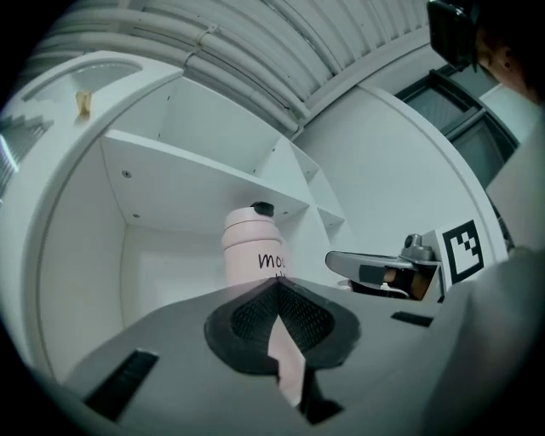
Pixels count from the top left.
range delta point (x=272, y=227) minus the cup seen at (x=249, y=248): 3.1 centimeters
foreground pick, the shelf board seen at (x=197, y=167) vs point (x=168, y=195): The shelf board seen at (x=197, y=167)
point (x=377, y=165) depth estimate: 68.5 centimeters
